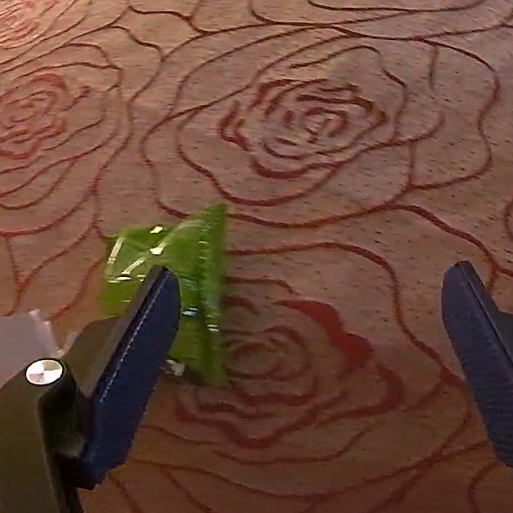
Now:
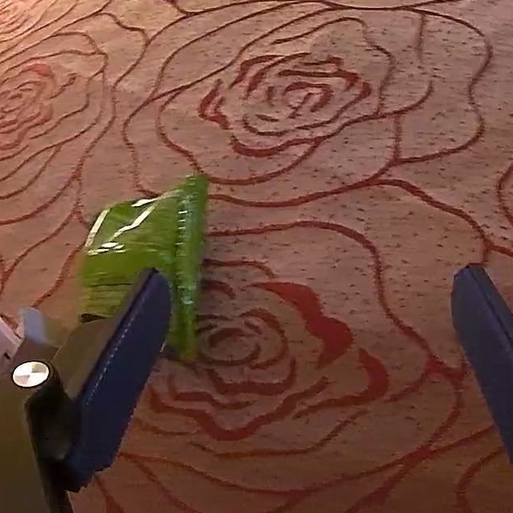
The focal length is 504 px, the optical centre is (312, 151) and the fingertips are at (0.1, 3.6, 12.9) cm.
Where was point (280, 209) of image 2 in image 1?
[301, 230]
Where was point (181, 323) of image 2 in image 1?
[206, 341]
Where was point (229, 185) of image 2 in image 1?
[251, 205]
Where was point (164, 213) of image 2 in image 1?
[186, 243]
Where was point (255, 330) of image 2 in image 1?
[278, 345]
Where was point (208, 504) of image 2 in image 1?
[234, 509]
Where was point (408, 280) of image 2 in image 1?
[422, 299]
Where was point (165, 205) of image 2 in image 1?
[187, 234]
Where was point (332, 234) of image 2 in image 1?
[352, 256]
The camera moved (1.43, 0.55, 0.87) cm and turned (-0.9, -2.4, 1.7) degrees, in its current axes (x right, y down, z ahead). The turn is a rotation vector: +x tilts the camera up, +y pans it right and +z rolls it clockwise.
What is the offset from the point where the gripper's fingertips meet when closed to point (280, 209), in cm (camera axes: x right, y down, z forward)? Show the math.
In image 1: (301, 230)
Lens distortion: small
Without the rotation = (301, 230) rotated by (0.9, 2.4, -1.7) degrees = (324, 222)
Disparity in x = 324 - 280 = 44 px
Pixels from centre = 324 - 312 = 12 px
Depth = (focal length * move right - pixels from centre * move ahead) / disparity = (504 * 1.43 - 12 * 0.87) / 44 = (720.72 - 10.44) / 44 = 710.28 / 44 = 16.1 cm
Right of the camera = (x - centre x) * depth / focal length = (280 - 312) * 16.1 / 504 = -1.0 cm
Down from the camera = (y - centre y) * depth / focal length = (209 - 151) * 16.1 / 504 = 1.9 cm
Offset = (right, down, depth) - fingertips = (-1.0, 1.9, 16.1) - (0.1, 3.6, 12.9) = (-1.1, -1.7, 3.2) cm
Would closing now pinch that exact spot? no
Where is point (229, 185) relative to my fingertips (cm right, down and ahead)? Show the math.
In image 1: (251, 205)
Lens distortion: small
Without the rotation = (251, 205) rotated by (0.9, 2.4, -1.7) degrees = (274, 198)
Disparity in x = 274 - 229 = 45 px
Pixels from centre = 274 - 312 = -38 px
Depth = (focal length * move right - pixels from centre * move ahead) / disparity = (504 * 1.43 - (-38) * 0.87) / 45 = (720.72 - (-33.06)) / 45 = 753.78 / 45 = 16.8 cm
Right of the camera = (x - centre x) * depth / focal length = (229 - 312) * 16.8 / 504 = -2.8 cm
Down from the camera = (y - centre y) * depth / focal length = (185 - 151) * 16.8 / 504 = 1.1 cm
Offset = (right, down, depth) - fingertips = (-2.8, 1.1, 16.8) - (0.1, 3.6, 12.9) = (-2.9, -2.5, 3.9) cm
Would closing now pinch that exact spot? no
